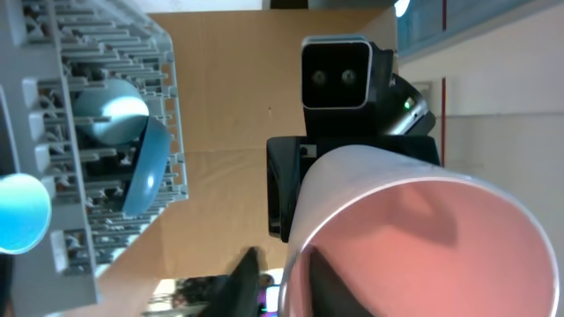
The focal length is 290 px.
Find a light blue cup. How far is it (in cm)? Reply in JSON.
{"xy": [24, 195], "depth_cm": 30.5}
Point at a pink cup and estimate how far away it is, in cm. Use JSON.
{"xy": [432, 242], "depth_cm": 12.2}
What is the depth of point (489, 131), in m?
2.279
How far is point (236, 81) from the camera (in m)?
0.858
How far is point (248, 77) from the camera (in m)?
0.859
